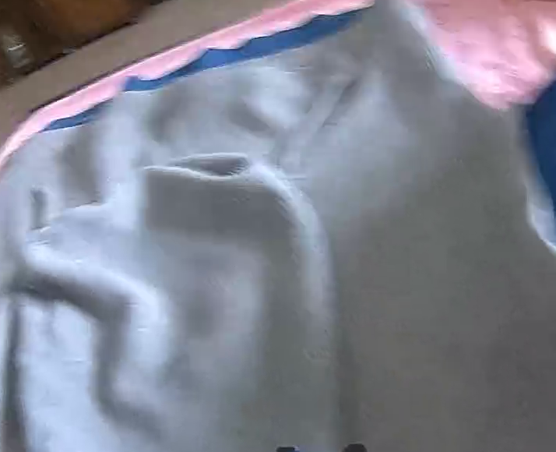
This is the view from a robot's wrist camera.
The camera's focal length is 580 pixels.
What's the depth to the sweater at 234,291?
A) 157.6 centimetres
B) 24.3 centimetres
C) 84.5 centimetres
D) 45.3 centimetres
B
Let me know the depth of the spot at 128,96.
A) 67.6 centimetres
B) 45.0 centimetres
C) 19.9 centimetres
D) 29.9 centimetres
B
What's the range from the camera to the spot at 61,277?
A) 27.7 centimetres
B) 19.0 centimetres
A
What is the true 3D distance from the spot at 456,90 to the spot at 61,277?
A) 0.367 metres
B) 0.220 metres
B
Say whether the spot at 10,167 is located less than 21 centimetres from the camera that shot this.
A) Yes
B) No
B
